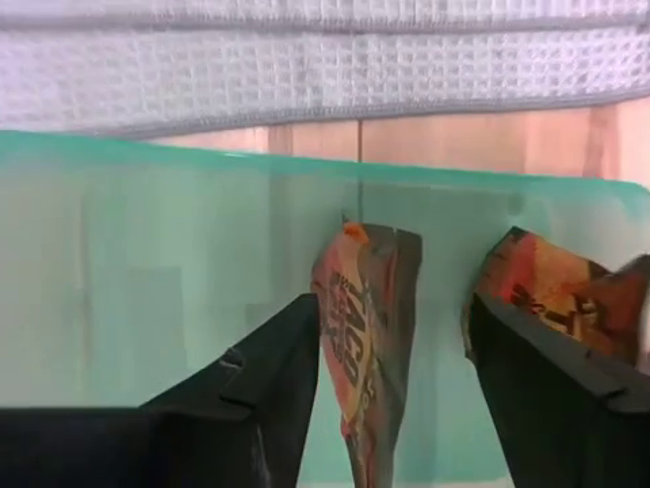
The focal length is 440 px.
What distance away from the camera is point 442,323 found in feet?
0.76

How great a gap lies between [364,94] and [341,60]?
1.9 cm

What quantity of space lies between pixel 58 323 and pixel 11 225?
51 millimetres

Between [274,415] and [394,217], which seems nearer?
[274,415]

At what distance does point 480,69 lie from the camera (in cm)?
21.0

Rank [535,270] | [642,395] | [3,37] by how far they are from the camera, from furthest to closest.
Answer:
[3,37]
[535,270]
[642,395]

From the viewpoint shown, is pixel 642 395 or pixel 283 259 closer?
pixel 642 395

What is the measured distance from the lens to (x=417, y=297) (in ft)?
0.76

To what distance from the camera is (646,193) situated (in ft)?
0.74

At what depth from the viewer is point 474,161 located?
220mm

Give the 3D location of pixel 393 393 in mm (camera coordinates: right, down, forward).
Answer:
(17, 38, 111)

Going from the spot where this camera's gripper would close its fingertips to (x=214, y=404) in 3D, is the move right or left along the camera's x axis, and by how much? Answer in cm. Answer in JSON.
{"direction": "left", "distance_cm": 3.5}

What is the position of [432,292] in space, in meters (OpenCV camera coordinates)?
(0.057, 0.025, 0.230)

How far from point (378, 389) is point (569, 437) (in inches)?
2.30

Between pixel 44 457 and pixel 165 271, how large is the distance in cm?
19.7

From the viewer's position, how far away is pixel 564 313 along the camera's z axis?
0.499 ft

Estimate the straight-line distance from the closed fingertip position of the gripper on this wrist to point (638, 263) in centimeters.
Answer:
7.3

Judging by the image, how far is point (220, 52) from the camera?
20.7 centimetres

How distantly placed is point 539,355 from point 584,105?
19.4 cm

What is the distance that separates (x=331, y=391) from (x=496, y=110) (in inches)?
6.68

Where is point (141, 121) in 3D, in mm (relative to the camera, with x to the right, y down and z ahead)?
(-85, -57, 212)

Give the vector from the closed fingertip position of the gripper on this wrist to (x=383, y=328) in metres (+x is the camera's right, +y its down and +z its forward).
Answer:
(-0.004, 0.005, 0.011)

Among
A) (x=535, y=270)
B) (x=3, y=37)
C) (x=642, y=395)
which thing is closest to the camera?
(x=642, y=395)

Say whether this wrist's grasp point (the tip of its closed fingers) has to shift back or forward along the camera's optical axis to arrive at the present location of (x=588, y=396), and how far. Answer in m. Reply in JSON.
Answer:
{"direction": "back", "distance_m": 0.048}

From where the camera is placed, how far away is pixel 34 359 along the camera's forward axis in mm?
231

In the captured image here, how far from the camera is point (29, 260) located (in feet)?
0.73

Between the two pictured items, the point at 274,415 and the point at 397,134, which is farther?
the point at 397,134
